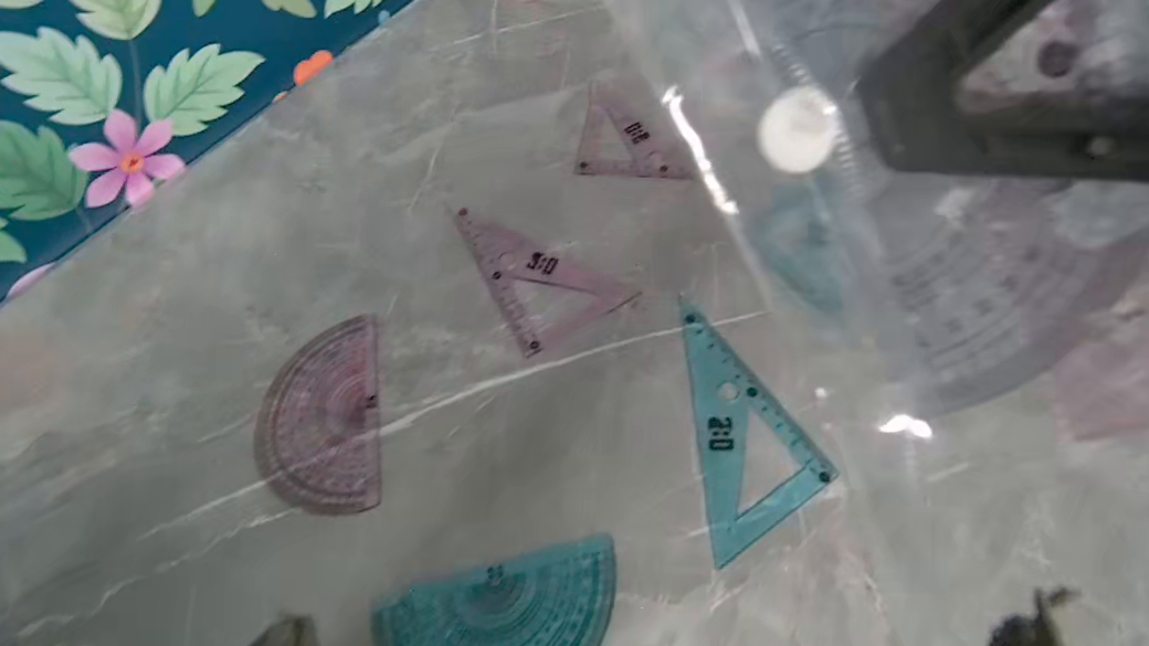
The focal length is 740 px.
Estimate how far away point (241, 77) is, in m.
0.500
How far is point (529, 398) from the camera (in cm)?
36.2
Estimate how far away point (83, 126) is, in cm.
43.2
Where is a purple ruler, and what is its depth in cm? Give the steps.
Position in the image: (514, 262)
Edge pixels: (510, 328), (549, 250)
Span in pixels = √((549 − 510)² + (328 − 250)²) = 87 px
True span ≈ 4.7 cm
Depth = focal length × true span / span in pixels = 740 × 4.7 / 87 = 40.0 cm
